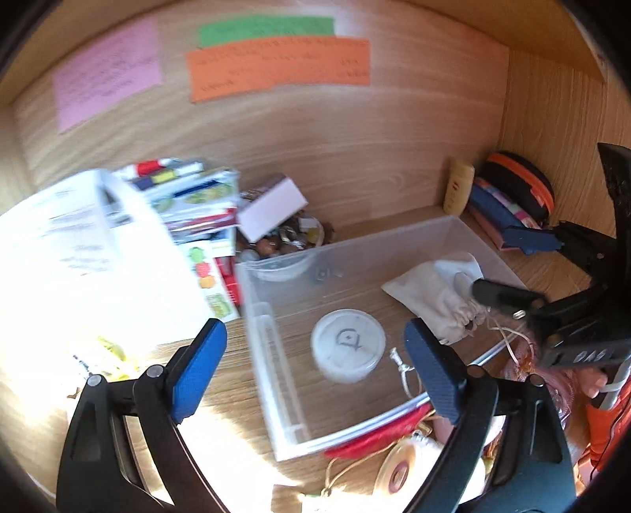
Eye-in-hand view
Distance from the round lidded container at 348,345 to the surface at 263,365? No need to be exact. 8cm
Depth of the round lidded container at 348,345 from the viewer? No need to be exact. 20cm
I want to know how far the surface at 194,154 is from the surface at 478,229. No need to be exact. 45cm
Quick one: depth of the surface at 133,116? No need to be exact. 18cm
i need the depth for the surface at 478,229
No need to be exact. 36cm
